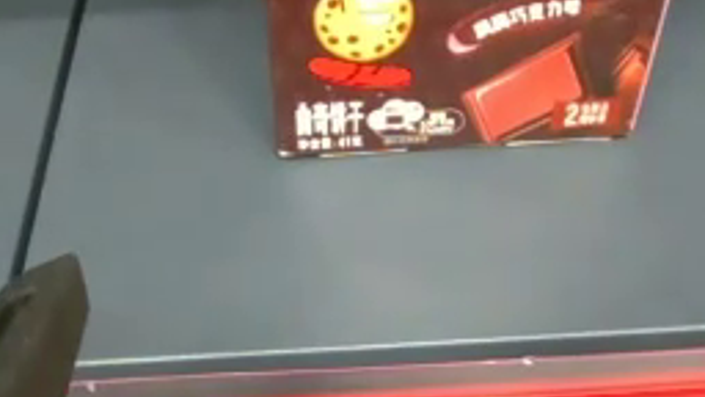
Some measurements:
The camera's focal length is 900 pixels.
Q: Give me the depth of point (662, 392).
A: Its depth is about 17.9 centimetres.
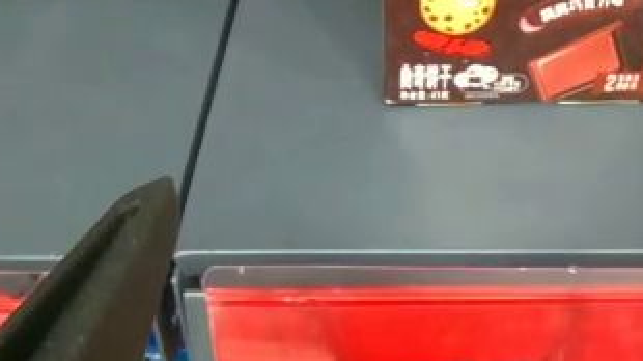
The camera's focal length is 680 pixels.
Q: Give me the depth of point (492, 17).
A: Its depth is about 19.4 centimetres.
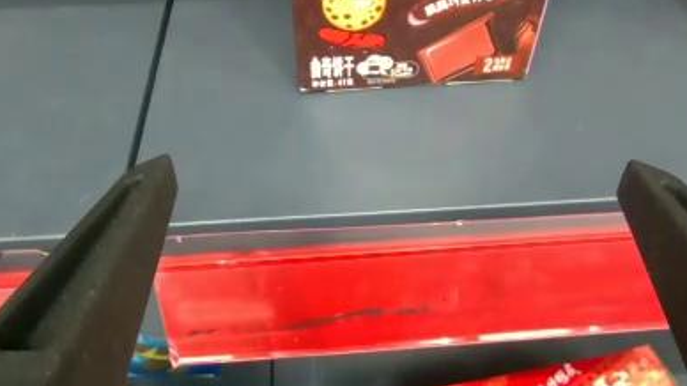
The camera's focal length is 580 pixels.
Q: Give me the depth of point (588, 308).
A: Its depth is about 19.7 centimetres.
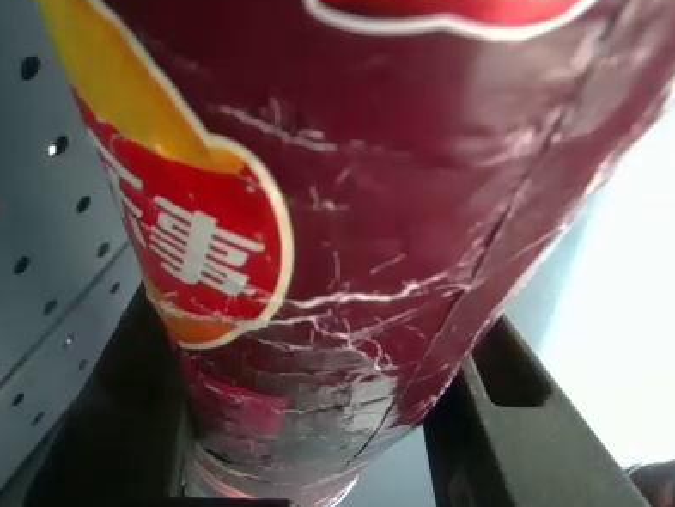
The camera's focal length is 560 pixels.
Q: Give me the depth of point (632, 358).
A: Its depth is about 27.0 centimetres.
